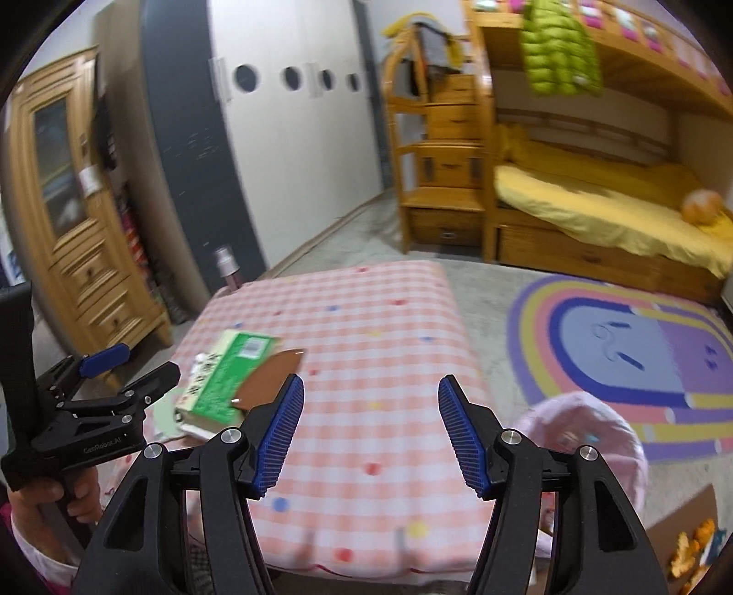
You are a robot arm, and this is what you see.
**Question:** What depth would a depth sensor at the camera report for the surface at x=358, y=140 (centimeters)? Return JSON.
**Answer:** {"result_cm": 194}

**Question:** Is it the case that the surface at x=366, y=179 is closer to the camera than the surface at x=455, y=419? Return JSON.
**Answer:** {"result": false}

**Question:** what's the gap in depth from the surface at x=189, y=302 to the surface at x=391, y=215
(Unit: centimeters) Return JSON.
**Answer:** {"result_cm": 77}

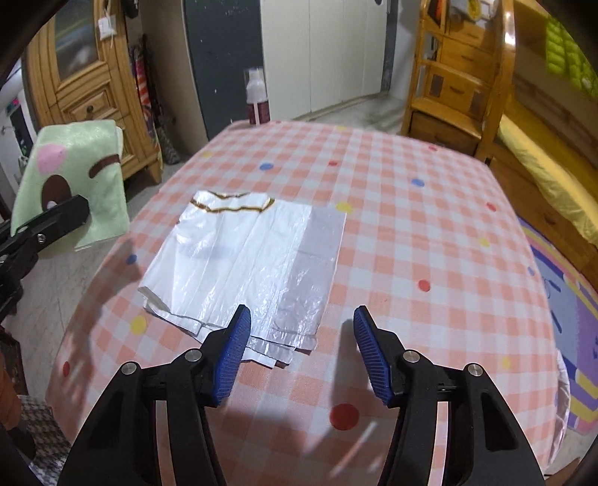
**Question:** What depth would a depth sensor at the camera report for the surface at x=236, y=143 (centimeters)? Return JSON.
**Answer:** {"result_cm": 27}

**Question:** Is it the case that the surface at x=354, y=420 is closer to the camera than the surface at x=160, y=112? Return JSON.
**Answer:** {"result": true}

**Question:** what's the gap in depth from the surface at x=242, y=161 to the surface at x=454, y=129
(Unit: centimeters) Return JSON.
**Answer:** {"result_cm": 65}

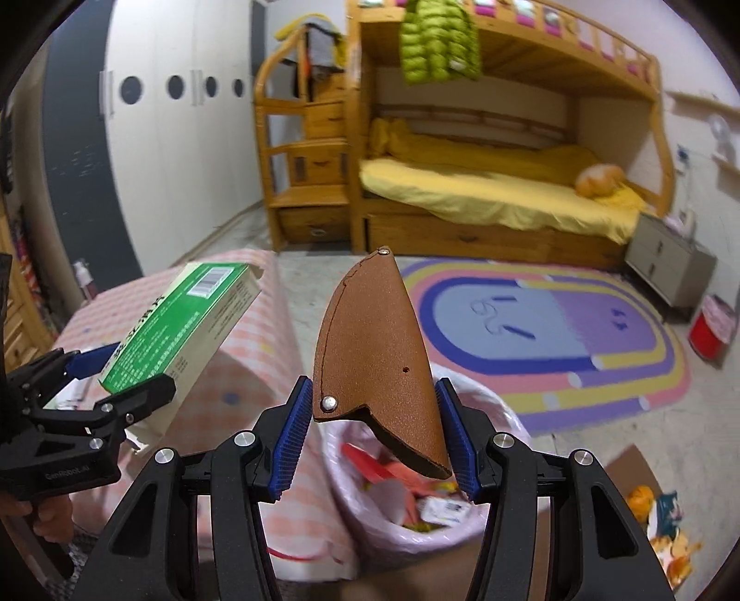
**Question:** What depth would a depth sensor at the camera report for the surface at x=193, y=238 (centimeters)? Return JSON.
**Answer:** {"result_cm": 147}

**Question:** Is it the case that the surface at x=442, y=445 is closer to the camera than the surface at x=486, y=174? Return JSON.
**Answer:** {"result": true}

**Question:** what's the gap in depth from the surface at x=413, y=421 to the surface at x=458, y=138
(Unit: centimeters) Return JSON.
**Answer:** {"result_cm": 200}

